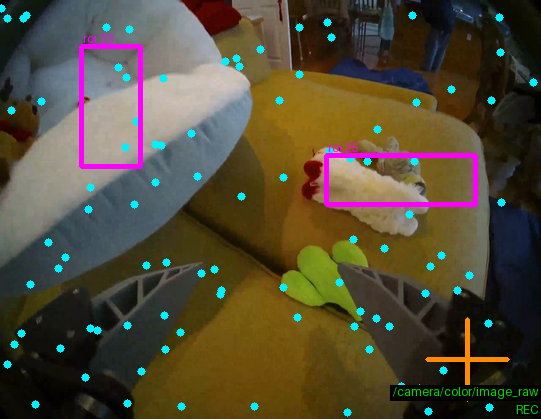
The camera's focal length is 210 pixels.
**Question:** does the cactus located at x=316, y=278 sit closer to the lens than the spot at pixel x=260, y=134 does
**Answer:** yes

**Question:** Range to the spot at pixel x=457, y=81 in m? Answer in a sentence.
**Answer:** The depth is 2.186 m.

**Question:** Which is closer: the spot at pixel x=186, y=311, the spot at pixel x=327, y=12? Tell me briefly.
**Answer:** Closer: the spot at pixel x=186, y=311

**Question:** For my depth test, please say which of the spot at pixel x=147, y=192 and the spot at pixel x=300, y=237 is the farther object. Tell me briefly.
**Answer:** The spot at pixel x=300, y=237.

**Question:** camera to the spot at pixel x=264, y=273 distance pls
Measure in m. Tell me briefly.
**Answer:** Depth: 0.272 m.

